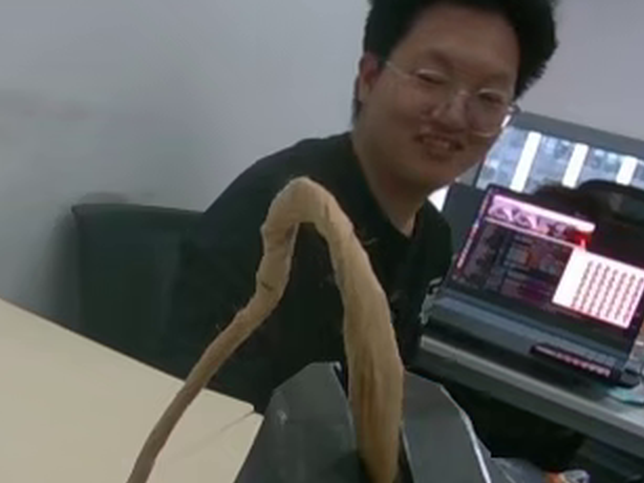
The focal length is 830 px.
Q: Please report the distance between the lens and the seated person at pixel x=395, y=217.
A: The seated person at pixel x=395, y=217 is at a depth of 93.5 cm.
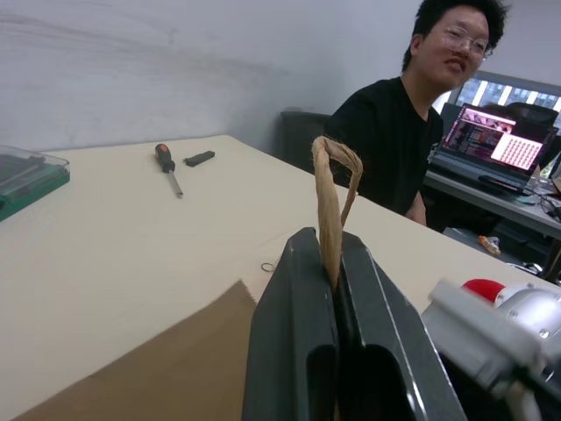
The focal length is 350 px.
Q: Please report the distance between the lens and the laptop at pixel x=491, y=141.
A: The laptop at pixel x=491, y=141 is at a depth of 124.7 cm.
